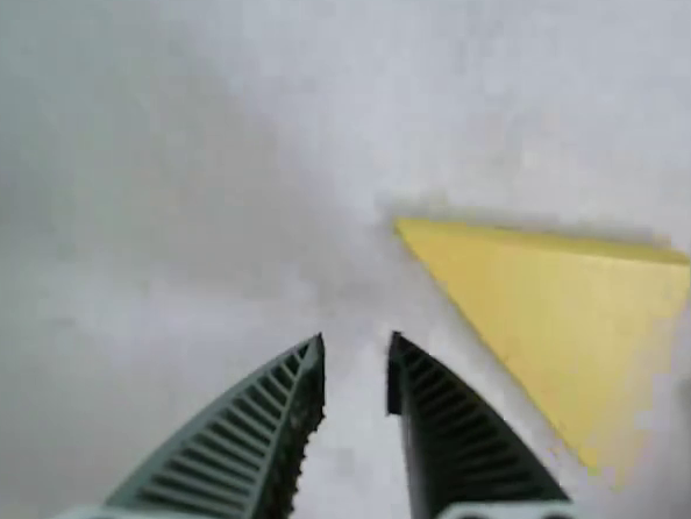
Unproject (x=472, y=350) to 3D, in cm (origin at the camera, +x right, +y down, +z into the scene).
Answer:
(3.2, 2.3, 13.3)

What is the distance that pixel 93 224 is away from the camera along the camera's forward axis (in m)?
0.120

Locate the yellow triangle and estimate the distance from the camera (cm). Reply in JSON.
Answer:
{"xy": [565, 308], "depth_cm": 12.0}

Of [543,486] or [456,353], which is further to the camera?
[456,353]

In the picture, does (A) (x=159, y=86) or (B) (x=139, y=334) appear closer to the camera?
(A) (x=159, y=86)

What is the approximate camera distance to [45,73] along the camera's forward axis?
10.7 centimetres

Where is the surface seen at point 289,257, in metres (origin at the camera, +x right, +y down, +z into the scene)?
(-0.013, 0.000, 0.123)

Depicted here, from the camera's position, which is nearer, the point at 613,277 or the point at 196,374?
the point at 613,277

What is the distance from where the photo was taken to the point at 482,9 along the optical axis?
0.100 metres

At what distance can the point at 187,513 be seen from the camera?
0.077 m

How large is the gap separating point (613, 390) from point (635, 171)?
0.056m

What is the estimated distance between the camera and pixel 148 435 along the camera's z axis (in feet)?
0.486

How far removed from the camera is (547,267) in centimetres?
11.6

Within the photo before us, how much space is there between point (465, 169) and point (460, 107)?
0.043ft

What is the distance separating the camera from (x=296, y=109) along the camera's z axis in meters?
0.109

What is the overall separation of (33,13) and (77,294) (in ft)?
0.203

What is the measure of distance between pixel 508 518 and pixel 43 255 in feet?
0.369

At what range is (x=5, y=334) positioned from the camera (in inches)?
5.28
